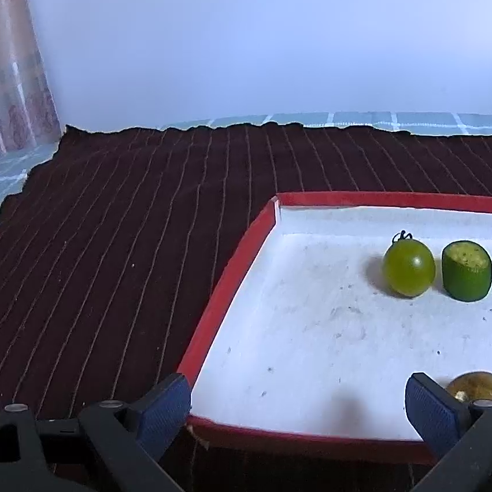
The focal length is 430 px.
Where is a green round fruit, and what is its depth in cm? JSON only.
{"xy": [407, 261], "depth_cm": 24.8}
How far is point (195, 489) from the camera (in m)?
0.173
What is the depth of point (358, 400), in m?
0.206
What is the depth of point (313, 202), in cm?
30.5
